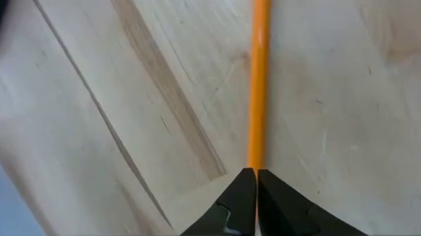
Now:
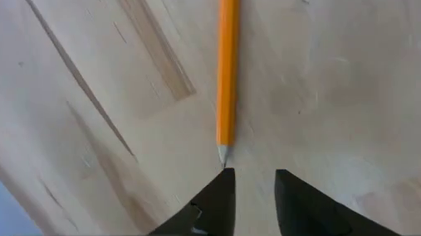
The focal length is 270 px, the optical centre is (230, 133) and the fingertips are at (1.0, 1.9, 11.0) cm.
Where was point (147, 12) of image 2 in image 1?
[189, 110]
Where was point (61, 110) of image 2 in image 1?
[112, 186]
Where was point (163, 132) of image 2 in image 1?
[197, 206]
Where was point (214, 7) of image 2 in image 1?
[244, 105]
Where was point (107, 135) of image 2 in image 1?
[149, 207]
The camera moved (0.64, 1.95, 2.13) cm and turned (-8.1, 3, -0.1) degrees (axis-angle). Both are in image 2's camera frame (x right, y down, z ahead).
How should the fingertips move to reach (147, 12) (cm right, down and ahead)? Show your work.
Match in image 1: (189, 110)
Lens distortion: small
With the camera's turn undone = (189, 110) rotated by (8.1, -3, 0.1) degrees = (173, 70)
Disparity in y = 70 - 12 = 58 px
Pixels from centre = 70 - 133 = -63 px
Depth = (focal length · move down - pixels from centre · move ahead) / disparity = (270 · 1.95 - (-63) · 2.13) / 58 = (526.5 - (-134.19)) / 58 = 660.69 / 58 = 11.4 cm
Right of the camera = (x - centre x) · depth / focal length = (147 - 230) · 11.4 / 270 = -3.5 cm
Down from the camera = (y - centre y) · depth / focal length = (12 - 133) · 11.4 / 270 = -5.1 cm
From the fingertips = (right, down, depth) - fingertips = (-3.5, -5.1, 11.4) - (1.0, 1.9, 11.0) = (-4.5, -7.0, 0.4) cm
Between the fingers? no
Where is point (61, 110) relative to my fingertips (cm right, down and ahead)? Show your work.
Match in image 1: (112, 186)
Lens distortion: small
With the camera's turn undone = (112, 186) rotated by (8.1, -3, 0.1) degrees = (97, 148)
Disparity in y = 148 - 110 = 38 px
Pixels from centre = 148 - 133 = 15 px
Depth = (focal length · move down - pixels from centre · move ahead) / disparity = (270 · 1.95 - 15 · 2.13) / 38 = (526.5 - 31.95) / 38 = 494.55 / 38 = 13.0 cm
Right of the camera ≈ -8.3 cm
Down from the camera ≈ -1.1 cm
From the fingertips = (right, down, depth) - fingertips = (-8.3, -1.1, 13.0) - (1.0, 1.9, 11.0) = (-9.3, -3.0, 2.0) cm
Between the fingers? no
